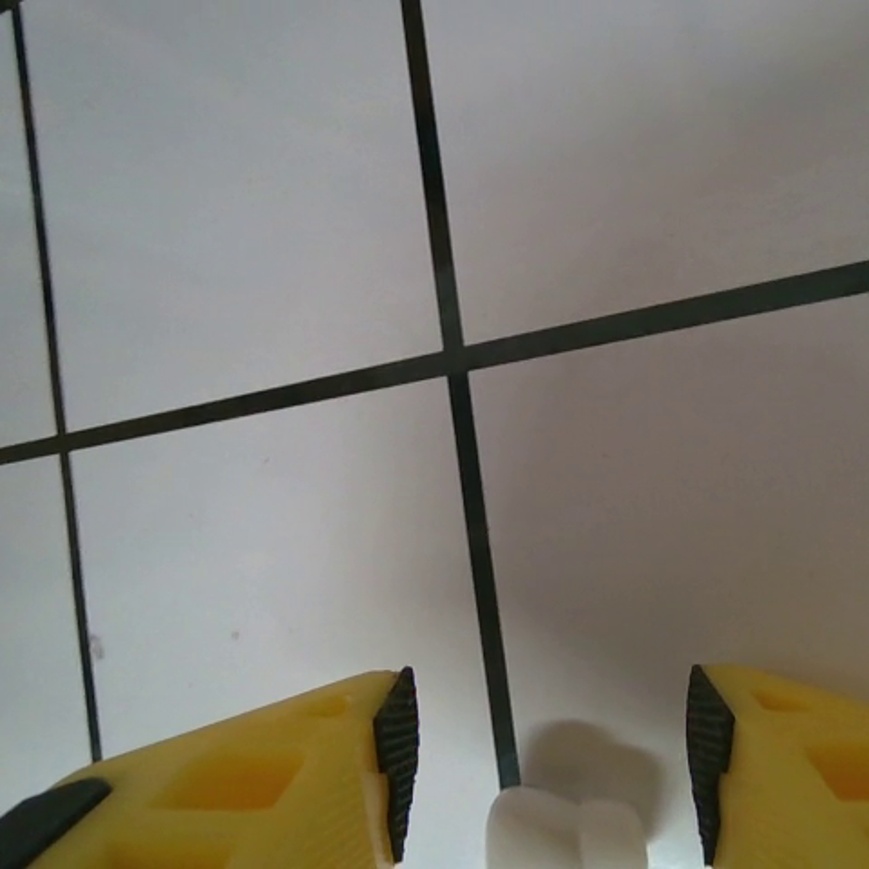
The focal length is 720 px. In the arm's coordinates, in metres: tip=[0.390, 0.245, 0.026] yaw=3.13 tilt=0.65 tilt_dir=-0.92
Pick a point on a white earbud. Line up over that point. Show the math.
White earbud: at (563, 830)
Where the gripper would land: (589, 676)
Error right in the image ≈ -0.003 m
Error up in the image ≈ -0.020 m
Image right, in the arm's axes = (cos(yaw), sin(yaw)) = (cos(3.13), sin(3.13)) = (-1.000, 0.012)
Image up, in the arm's axes = (-sin(yaw), cos(yaw)) = (-0.012, -1.000)
Move = error right × image right + error up × image up = -0.003 × (-1.000, 0.012) + (-0.020) × (-0.012, -1.000) = (0.003, 0.020) m
New position = tip + move = (0.390, 0.245) + (0.003, 0.020) = (0.393, 0.265) m
Length of the move = √(0.003² + 0.020²) = 0.02022 m
Lined up before the move (within 0.02 m)? 0.02022 ≥ 0.02, so no
